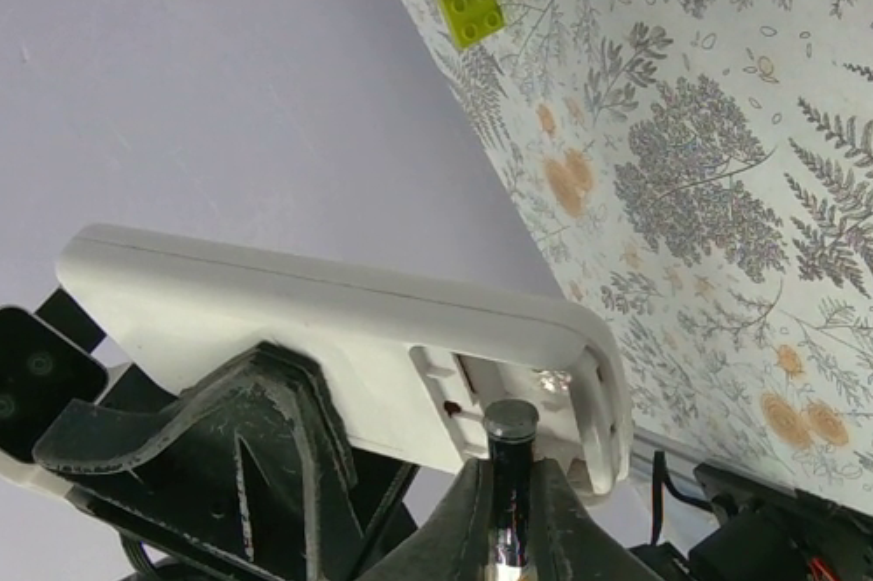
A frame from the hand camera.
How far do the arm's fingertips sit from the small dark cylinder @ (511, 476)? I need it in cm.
around 1 centimetre
